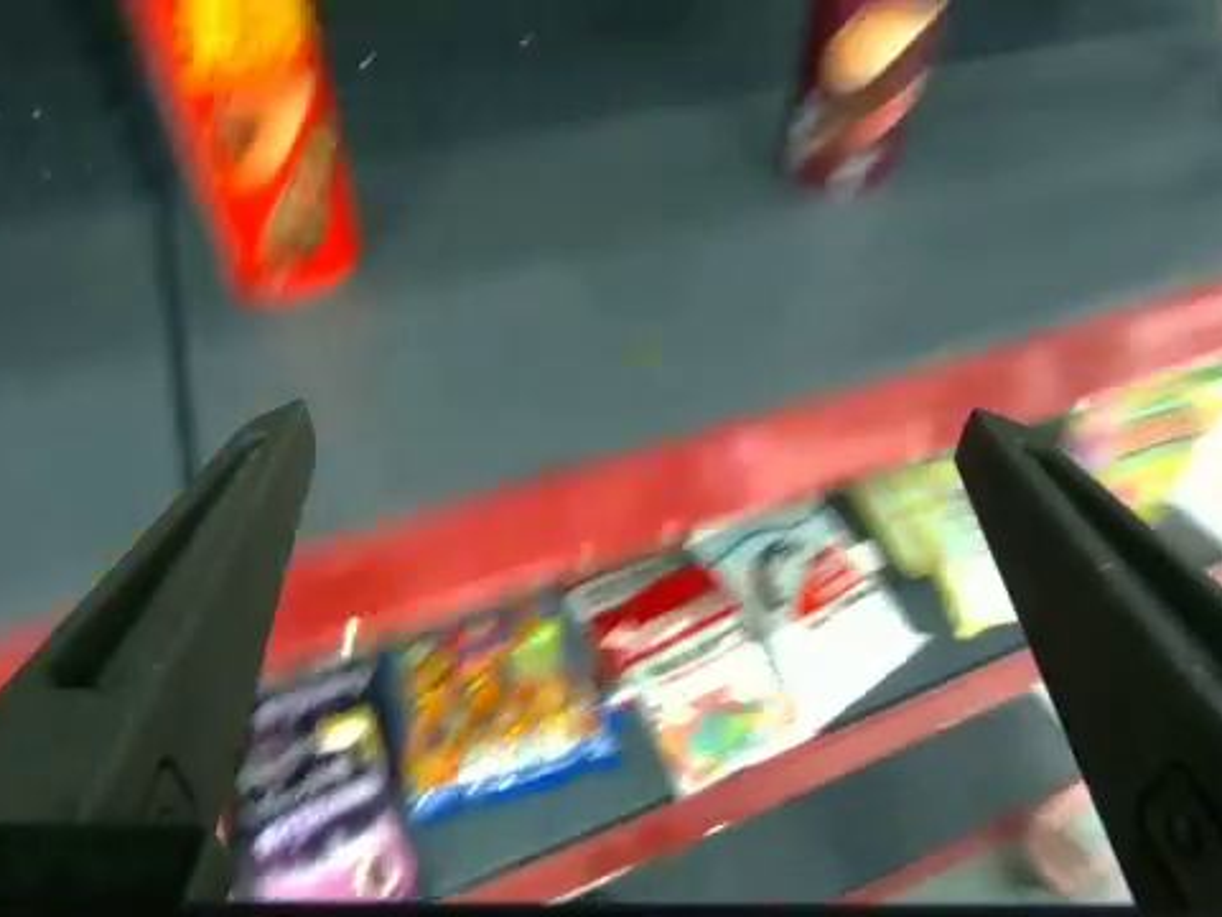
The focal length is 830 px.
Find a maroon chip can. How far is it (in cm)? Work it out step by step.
Position in the image: (871, 36)
Edge pixels: (800, 78), (915, 101)
Size in pixels = √((915 - 800)² + (101 - 78)²) = 117 px
True size ≈ 6.2 cm
Depth = focal length × true size / size in pixels = 830 × 6.2 / 117 = 44.0 cm
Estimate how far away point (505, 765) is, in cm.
62.7
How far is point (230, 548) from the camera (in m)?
0.096
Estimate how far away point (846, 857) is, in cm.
97.5
